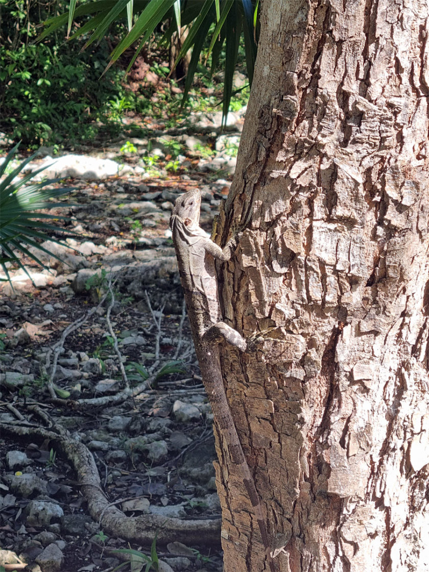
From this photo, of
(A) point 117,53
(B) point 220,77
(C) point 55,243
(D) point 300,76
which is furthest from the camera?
(B) point 220,77

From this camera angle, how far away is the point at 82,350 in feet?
13.6

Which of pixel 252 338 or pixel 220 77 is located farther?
pixel 220 77

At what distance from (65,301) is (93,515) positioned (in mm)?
2565

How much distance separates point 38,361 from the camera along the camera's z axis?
154 inches

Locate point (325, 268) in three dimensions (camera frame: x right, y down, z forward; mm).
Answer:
(303, -48, 1424)

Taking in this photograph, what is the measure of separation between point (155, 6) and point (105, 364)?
2.68 meters

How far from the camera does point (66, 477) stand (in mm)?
2908

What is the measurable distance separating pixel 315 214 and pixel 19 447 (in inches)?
99.0

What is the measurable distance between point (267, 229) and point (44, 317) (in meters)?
3.51

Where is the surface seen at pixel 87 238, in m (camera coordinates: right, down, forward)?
(-1.43, -0.53, 5.86)

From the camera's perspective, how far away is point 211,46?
6.59 ft

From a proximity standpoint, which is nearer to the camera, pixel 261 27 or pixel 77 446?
pixel 261 27

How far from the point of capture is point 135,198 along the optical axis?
700 cm

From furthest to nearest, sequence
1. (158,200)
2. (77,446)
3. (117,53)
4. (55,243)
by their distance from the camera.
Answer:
(158,200)
(55,243)
(77,446)
(117,53)

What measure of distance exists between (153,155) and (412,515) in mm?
7514

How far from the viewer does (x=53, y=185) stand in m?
7.37

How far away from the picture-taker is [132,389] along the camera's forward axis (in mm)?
3592

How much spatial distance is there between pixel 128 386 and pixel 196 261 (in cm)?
192

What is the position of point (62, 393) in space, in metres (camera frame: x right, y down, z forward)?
(-1.03, 0.73, 3.52)

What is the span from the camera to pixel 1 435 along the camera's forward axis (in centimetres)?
316

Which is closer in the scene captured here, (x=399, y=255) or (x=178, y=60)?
(x=399, y=255)

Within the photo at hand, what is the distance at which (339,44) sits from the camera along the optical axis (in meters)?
1.29
